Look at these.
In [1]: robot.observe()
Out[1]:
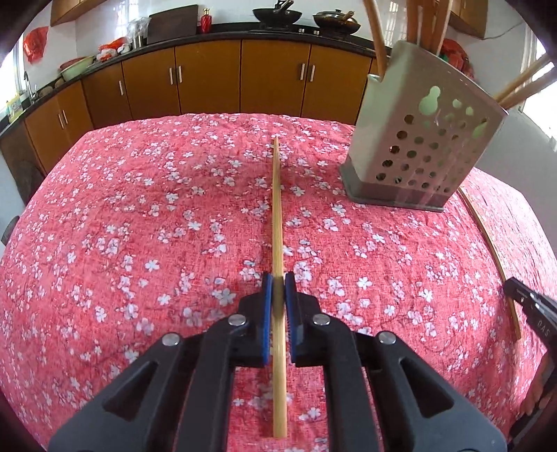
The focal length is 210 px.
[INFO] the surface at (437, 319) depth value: 11.3 cm
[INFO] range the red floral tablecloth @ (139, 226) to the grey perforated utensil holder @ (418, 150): 22.3 cm
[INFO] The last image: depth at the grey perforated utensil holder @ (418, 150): 13.2 cm
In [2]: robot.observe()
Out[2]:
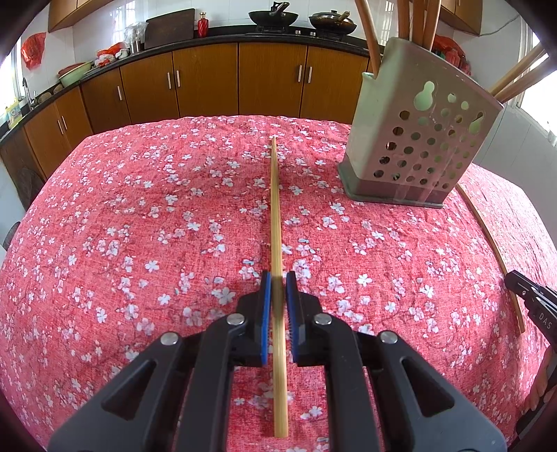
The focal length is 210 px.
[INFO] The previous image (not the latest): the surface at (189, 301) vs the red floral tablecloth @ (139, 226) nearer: the surface at (189, 301)
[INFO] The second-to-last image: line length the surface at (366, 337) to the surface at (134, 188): 20.9 cm
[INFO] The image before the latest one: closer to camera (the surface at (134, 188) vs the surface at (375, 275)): the surface at (375, 275)
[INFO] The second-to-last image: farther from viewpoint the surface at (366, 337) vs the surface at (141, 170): the surface at (141, 170)
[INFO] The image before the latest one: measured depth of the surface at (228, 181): 17.9 cm
